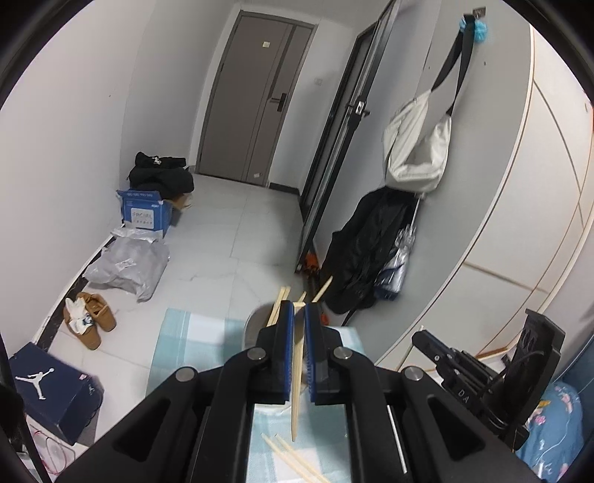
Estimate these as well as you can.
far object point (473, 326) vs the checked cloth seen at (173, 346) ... point (473, 326)
